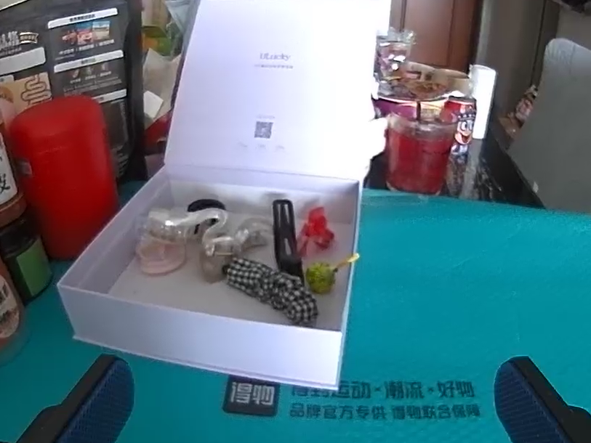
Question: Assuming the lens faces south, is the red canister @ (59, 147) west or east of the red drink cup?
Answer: east

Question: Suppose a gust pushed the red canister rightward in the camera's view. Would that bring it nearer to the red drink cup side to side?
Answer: yes

